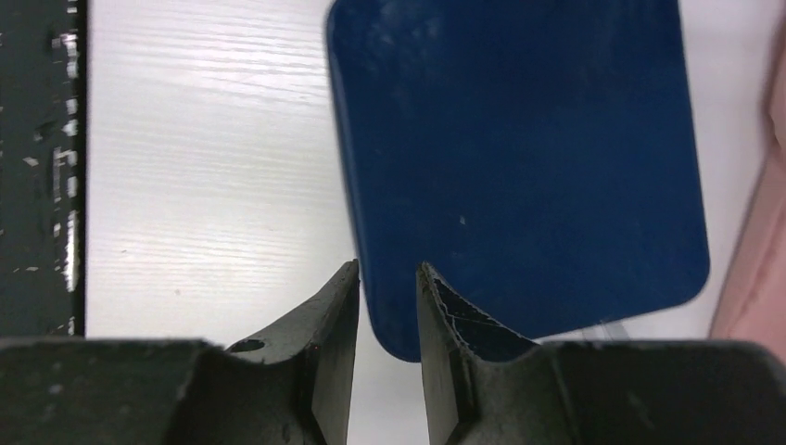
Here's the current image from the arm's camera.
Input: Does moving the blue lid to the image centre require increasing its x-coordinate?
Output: no
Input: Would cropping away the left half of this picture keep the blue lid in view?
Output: yes
